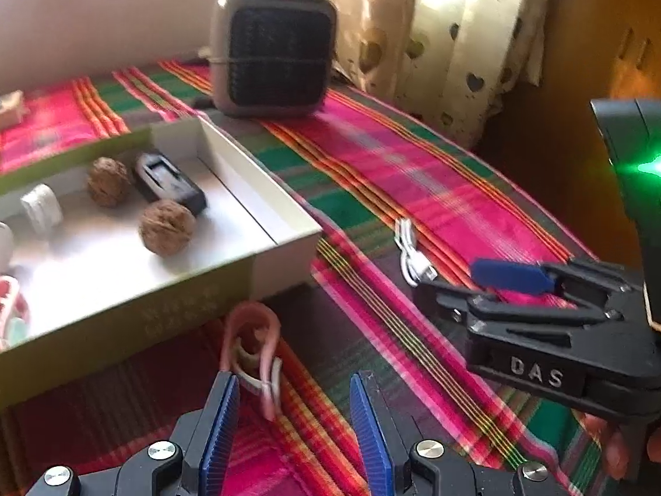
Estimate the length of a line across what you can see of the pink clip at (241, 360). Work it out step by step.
Real size ≈ 2.6 cm
Edge pixels: (220, 360), (280, 361)
Size in pixels = √((280 - 220)² + (361 - 360)²) = 60 px
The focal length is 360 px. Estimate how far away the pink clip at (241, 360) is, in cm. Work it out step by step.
Depth = focal length · real size / size in pixels = 360 · 2.6 / 60 = 15.6 cm
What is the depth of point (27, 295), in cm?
15.4
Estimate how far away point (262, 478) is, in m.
0.123
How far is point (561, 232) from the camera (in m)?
0.288
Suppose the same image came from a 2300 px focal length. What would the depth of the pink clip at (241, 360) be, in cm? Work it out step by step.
Depth = focal length · real size / size in pixels = 2300 · 2.6 / 60 = 99.7 cm
